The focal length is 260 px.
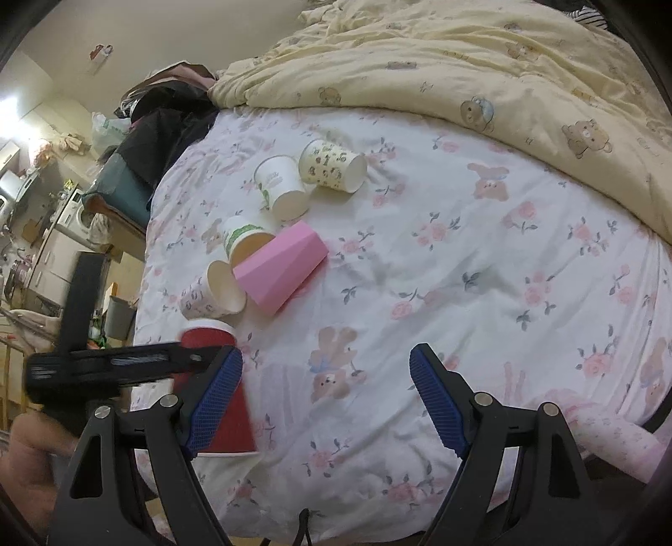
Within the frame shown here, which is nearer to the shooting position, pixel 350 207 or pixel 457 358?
pixel 457 358

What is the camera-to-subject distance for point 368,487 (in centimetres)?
16.5

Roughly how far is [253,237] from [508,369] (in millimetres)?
284

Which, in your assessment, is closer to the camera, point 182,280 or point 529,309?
point 529,309

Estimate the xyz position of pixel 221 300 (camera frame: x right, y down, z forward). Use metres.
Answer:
(-0.119, 0.025, 0.281)

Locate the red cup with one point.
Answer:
(228,403)

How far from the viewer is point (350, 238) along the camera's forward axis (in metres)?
0.299

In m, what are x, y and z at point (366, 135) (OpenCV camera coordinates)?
(0.063, -0.220, 0.349)

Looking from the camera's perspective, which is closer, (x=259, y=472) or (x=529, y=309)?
(x=529, y=309)

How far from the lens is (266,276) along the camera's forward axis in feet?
0.842

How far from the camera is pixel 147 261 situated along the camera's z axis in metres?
0.467

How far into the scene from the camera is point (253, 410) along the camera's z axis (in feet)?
0.826

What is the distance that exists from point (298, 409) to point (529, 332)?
224 mm

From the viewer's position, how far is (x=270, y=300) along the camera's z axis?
264 mm

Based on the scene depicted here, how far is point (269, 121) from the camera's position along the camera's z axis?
52.5 centimetres

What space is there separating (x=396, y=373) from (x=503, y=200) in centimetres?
21.0

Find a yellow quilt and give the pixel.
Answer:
(461, 62)

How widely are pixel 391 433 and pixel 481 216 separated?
226 millimetres

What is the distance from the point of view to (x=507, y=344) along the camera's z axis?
171 mm

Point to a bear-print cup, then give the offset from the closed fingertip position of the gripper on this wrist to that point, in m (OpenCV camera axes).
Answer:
(331, 165), offset (0.006, -0.177, 0.168)
